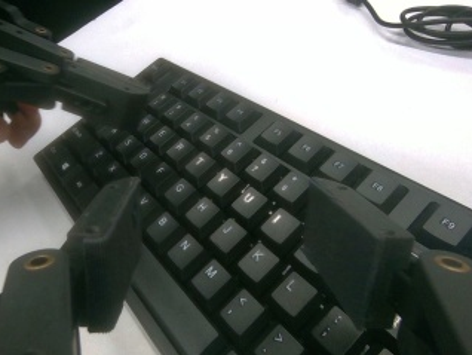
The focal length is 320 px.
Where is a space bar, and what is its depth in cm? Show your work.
Pixel: (193, 336)
Edges: (156, 320), (186, 295)
Size in pixels = sqrt((186 - 156)^2 + (320 - 295)^2) = 39 px
True size: about 1.6 cm
Distance from the camera = focal length * true size / size in pixels = 320 * 1.6 / 39 = 13.1 cm
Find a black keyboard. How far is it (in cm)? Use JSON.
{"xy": [227, 297], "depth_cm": 13.4}
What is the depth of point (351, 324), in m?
0.114
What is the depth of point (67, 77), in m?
0.155
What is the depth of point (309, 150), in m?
0.161
